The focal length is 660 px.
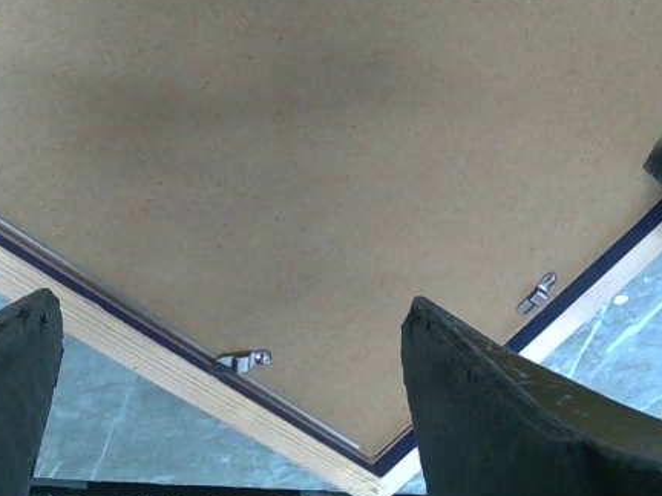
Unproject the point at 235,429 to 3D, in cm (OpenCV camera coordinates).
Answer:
(-4.0, 7.4, 27.1)

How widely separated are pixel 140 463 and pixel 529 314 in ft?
0.61

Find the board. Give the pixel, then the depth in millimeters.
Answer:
(255,57), 207 millimeters

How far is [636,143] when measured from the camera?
283mm

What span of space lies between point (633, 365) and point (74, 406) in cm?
28.8

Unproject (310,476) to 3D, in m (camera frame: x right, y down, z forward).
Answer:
(-0.011, 0.112, 0.328)

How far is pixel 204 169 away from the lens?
0.22 meters

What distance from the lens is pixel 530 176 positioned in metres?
0.27

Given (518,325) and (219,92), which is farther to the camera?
(518,325)

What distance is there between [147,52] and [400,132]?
9.4 centimetres

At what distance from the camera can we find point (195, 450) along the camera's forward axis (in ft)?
0.96

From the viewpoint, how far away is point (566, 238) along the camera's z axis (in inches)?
11.62

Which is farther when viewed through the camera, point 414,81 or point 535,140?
point 535,140

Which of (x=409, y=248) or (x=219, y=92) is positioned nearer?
(x=219, y=92)

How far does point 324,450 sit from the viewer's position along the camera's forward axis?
0.30 meters

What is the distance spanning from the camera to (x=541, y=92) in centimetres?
25.3

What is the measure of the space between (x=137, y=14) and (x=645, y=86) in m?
0.20

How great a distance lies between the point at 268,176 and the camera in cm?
23.0
